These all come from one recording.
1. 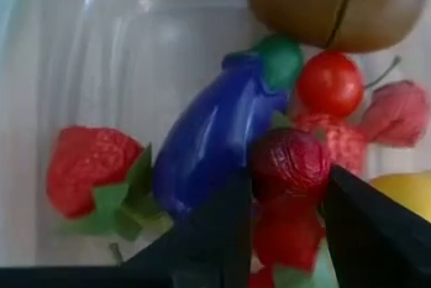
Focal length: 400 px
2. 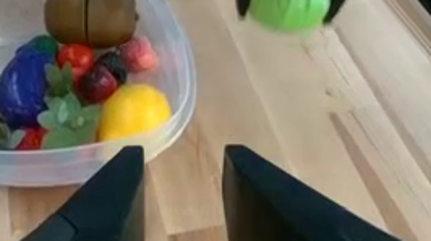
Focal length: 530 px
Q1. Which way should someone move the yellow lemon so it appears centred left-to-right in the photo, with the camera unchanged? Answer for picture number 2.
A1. right

